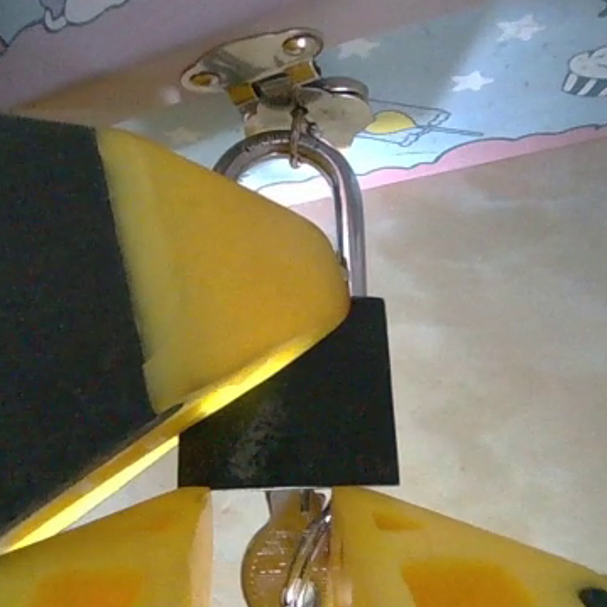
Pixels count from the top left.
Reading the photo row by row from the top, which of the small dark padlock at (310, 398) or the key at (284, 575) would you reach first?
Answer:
the small dark padlock
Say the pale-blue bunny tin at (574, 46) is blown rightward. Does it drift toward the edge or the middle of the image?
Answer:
the edge
